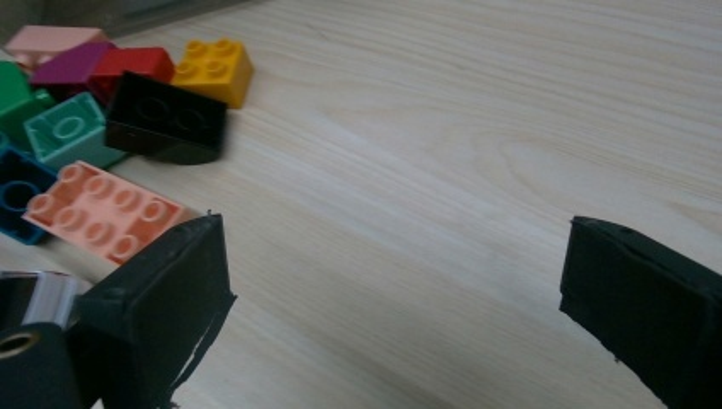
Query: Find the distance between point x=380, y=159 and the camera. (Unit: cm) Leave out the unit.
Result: 17.4
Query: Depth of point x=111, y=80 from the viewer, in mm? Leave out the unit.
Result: 183
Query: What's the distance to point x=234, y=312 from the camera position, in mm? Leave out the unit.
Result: 144
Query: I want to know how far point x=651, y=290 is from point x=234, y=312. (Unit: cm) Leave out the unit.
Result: 13.1
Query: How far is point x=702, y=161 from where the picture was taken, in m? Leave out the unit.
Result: 0.158
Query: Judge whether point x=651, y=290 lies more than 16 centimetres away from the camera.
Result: no
